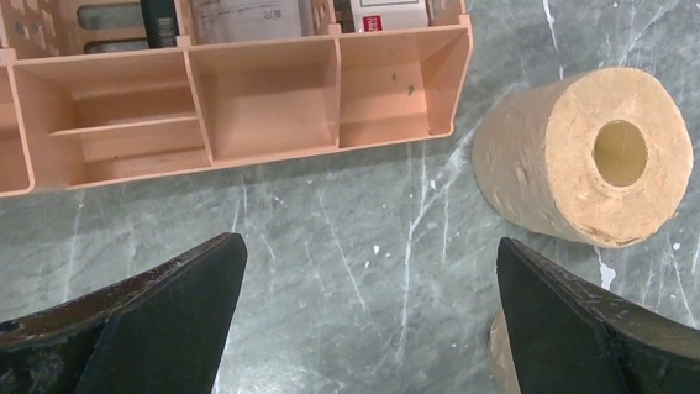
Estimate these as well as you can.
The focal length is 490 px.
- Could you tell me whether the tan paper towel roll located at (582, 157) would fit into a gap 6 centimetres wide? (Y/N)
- N.
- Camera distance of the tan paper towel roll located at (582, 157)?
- The camera is separated from the tan paper towel roll located at (582, 157) by 29.2 centimetres.
